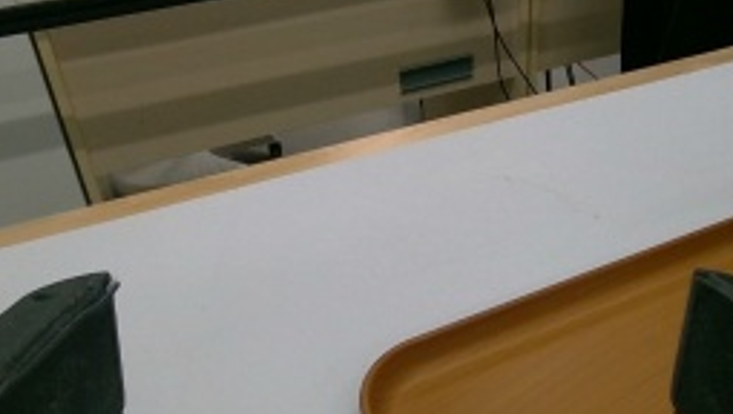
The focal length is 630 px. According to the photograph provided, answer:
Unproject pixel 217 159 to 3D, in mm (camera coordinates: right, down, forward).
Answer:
(-453, -141, 1880)

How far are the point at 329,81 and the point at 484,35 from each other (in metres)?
0.418

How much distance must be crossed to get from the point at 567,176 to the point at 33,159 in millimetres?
1180

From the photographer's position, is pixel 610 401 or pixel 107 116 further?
pixel 107 116

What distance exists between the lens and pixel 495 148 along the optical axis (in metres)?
0.448

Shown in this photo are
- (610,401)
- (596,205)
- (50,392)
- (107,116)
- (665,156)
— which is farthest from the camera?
(107,116)

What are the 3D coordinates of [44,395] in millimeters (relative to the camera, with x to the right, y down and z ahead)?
(-38, 22, 70)

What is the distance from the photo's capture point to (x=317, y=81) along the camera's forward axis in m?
1.489

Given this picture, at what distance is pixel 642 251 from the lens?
27.5cm

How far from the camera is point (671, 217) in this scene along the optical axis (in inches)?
12.94

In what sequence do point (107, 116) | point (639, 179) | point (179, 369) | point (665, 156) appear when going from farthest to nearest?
point (107, 116)
point (665, 156)
point (639, 179)
point (179, 369)

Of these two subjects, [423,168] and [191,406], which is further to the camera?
[423,168]

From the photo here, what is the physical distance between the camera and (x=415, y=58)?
5.148ft

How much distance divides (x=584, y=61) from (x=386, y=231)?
1.566 metres

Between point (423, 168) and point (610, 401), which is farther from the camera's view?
point (423, 168)

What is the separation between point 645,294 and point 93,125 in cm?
128.1

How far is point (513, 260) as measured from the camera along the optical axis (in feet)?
0.998

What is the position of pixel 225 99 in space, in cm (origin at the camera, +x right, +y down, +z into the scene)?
(-31.9, -24.1, 141.6)

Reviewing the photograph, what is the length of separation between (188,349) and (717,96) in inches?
17.39

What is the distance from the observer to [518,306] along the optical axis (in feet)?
0.815

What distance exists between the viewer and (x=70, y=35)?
1236mm

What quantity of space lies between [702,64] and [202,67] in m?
1.014

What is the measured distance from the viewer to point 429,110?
1.707 meters
